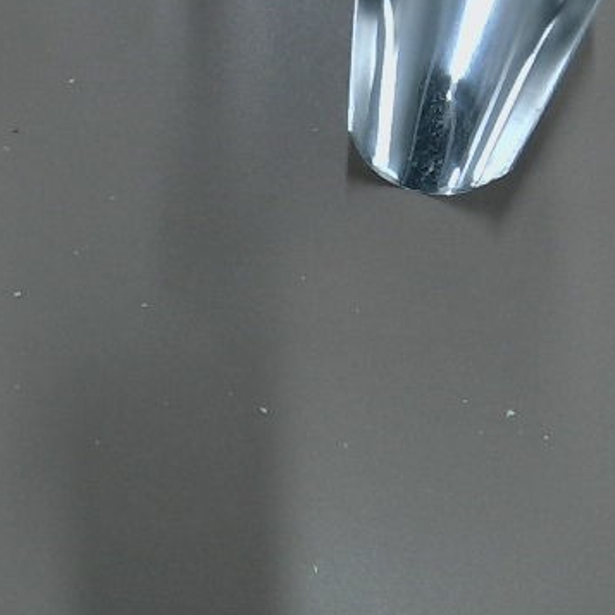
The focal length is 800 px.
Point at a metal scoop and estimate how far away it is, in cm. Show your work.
Position in the image: (476, 24)
Endpoints: (351, 30), (578, 44)
Span in the image = sqrt((578 - 351)^2 + (44 - 30)^2) = 227 px
True span ≈ 8.9 cm
Distance from the camera = focal length * true span / span in the image = 800 * 8.9 / 227 = 31.4 cm
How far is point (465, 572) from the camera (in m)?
0.334
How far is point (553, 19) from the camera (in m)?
0.311
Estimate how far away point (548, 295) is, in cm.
33.6
